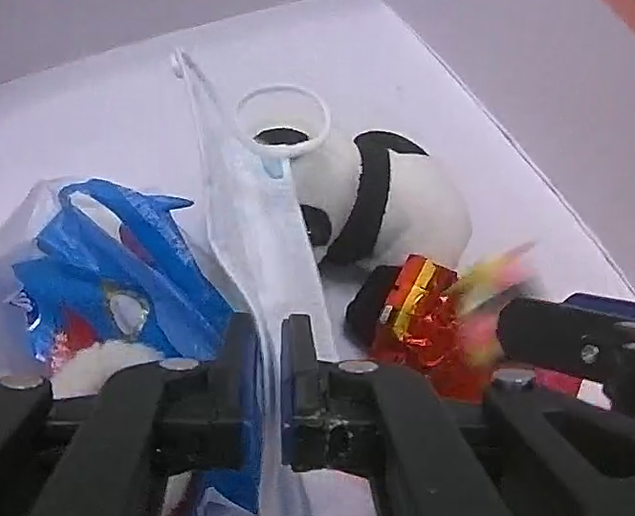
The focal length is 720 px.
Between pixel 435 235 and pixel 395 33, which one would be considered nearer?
pixel 435 235

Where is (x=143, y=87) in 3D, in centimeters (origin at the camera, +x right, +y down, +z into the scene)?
(-8.1, -7.9, 32.2)

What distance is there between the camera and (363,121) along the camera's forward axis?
35.8 cm

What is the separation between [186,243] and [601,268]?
0.240 meters

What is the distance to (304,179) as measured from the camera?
252 millimetres

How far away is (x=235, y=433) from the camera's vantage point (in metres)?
0.098

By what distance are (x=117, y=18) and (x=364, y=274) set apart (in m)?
0.161

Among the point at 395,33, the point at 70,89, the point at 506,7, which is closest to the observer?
the point at 70,89

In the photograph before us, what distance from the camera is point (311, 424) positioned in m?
0.102

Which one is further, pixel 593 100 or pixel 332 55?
pixel 332 55

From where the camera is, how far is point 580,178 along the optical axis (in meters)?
0.357

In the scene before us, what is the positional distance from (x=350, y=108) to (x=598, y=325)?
8.52 inches

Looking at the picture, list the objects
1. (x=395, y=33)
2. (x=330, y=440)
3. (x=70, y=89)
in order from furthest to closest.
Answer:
(x=395, y=33) > (x=70, y=89) > (x=330, y=440)

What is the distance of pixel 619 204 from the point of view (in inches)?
13.53

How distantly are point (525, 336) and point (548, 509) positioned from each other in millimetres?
127

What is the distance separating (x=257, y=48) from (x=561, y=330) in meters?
0.236

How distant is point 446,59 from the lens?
39.5cm

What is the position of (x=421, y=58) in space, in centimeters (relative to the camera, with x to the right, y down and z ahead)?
(6.0, -11.2, 39.5)

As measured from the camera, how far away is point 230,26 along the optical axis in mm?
358

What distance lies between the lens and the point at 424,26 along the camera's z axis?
0.395m

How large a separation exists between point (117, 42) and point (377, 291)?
17.2 centimetres

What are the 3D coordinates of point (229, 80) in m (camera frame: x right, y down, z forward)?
(-0.042, -0.086, 0.340)

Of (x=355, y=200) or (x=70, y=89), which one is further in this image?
(x=70, y=89)
